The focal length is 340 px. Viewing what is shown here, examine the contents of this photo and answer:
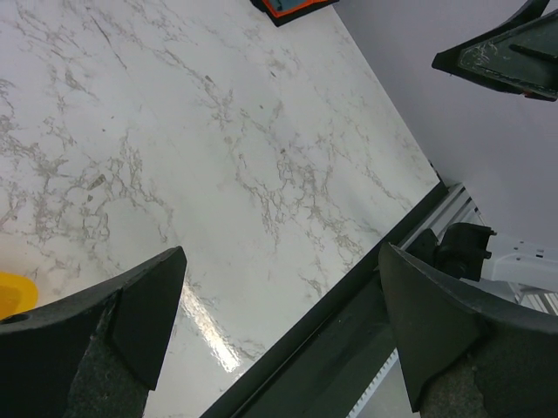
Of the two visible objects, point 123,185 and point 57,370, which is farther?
point 123,185

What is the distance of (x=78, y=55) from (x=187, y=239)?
280 millimetres

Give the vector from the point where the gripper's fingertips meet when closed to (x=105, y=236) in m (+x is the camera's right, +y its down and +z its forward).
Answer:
(-0.207, 0.012, 0.248)

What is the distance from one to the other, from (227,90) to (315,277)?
0.329 m

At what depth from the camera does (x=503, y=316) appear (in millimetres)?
76

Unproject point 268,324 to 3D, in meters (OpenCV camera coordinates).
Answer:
(-0.022, 0.156, 0.469)

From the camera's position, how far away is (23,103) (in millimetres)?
392

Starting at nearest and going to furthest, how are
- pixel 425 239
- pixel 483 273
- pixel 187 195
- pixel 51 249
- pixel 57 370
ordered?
pixel 57 370 < pixel 51 249 < pixel 187 195 < pixel 483 273 < pixel 425 239

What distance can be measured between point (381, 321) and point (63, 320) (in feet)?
1.843

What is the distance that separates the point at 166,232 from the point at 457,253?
1.409 feet

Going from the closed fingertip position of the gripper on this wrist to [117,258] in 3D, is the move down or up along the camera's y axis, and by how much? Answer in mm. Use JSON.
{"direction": "down", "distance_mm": 37}

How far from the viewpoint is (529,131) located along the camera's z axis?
685 mm

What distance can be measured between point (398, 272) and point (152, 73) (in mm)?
482

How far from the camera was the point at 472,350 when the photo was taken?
0.076 m

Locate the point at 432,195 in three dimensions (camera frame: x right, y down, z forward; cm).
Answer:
(33.2, -3.4, 76.1)

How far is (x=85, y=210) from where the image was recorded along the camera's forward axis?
15.51 inches

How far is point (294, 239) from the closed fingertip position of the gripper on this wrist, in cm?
38.3

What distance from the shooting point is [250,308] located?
18.23 inches

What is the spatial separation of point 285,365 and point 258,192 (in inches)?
9.87

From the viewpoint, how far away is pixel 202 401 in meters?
0.399

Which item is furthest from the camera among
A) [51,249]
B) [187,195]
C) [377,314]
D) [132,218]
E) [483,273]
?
[377,314]

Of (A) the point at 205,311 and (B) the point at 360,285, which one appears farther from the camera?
(B) the point at 360,285

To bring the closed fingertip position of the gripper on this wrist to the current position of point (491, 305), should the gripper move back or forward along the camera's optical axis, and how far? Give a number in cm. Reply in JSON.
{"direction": "back", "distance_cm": 6.5}

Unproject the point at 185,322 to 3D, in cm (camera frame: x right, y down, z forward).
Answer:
(-12.0, 13.7, 41.5)

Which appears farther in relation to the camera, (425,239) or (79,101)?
(425,239)

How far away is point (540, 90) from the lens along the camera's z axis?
0.264 metres

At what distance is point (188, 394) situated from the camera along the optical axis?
1.294ft
